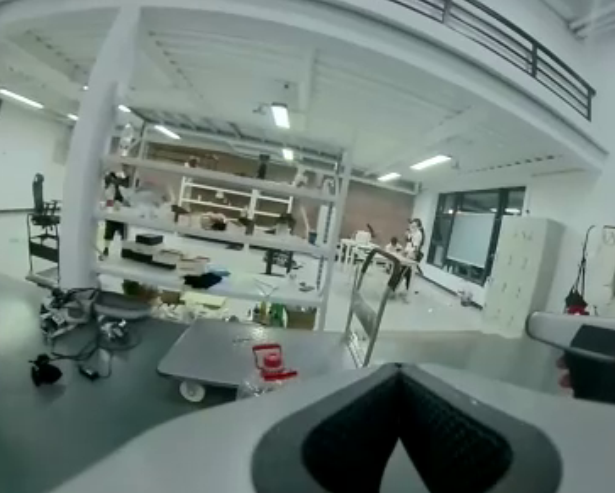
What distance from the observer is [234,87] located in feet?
11.495

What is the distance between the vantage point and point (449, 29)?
59.19 inches

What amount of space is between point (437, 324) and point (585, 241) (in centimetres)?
236.3

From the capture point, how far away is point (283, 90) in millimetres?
3325

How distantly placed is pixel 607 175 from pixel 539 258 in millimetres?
1508

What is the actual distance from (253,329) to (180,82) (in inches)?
150.24

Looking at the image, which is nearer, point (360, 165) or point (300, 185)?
point (300, 185)

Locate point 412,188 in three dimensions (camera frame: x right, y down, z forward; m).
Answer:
(2.370, -1.354, 5.463)

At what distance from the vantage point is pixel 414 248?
4.466m

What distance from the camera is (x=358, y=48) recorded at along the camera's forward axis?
5.484 ft

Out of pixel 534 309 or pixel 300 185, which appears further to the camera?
pixel 534 309

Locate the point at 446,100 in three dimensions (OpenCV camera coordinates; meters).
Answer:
(1.502, -1.723, 2.389)

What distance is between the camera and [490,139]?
289.3 centimetres

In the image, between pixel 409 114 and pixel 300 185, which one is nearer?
pixel 300 185

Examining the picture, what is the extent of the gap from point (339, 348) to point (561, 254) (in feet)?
11.265

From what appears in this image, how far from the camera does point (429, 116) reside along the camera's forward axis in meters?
2.881

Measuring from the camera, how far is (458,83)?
1679 mm

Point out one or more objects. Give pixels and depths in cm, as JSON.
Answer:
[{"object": "cart", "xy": [227, 354], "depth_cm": 138.6}, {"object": "jug", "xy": [270, 358], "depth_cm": 87.2}]
